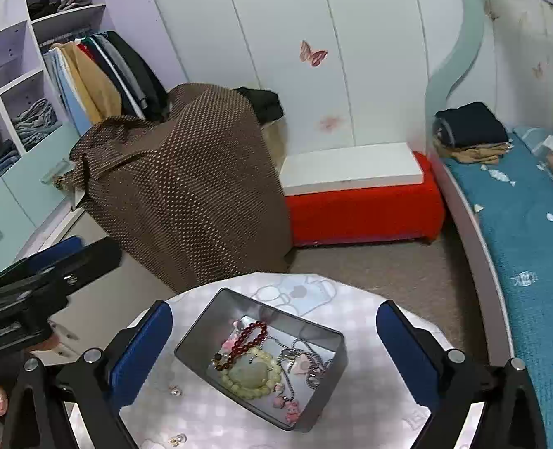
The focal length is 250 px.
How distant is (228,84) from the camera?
1.086 m

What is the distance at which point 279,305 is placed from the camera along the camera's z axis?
30.6cm

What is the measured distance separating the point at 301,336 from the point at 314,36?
1.117m

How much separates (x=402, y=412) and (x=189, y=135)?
69.5 centimetres

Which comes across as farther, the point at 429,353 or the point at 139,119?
the point at 139,119

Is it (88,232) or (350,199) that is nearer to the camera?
(88,232)

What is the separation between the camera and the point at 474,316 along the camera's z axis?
0.745 metres

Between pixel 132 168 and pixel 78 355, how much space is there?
656mm

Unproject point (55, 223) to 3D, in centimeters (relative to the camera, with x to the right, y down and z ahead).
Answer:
(-78.6, -1.0, 65.7)

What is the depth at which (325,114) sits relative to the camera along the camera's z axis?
3.660 feet

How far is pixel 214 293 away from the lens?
0.350 m

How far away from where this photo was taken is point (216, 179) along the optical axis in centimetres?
68.6

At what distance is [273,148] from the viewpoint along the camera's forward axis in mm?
1160

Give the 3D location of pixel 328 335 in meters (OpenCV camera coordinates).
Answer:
(0.046, 0.097, 0.206)

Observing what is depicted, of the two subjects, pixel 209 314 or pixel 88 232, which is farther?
pixel 88 232

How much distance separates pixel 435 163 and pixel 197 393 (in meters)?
1.210

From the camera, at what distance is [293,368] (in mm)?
236
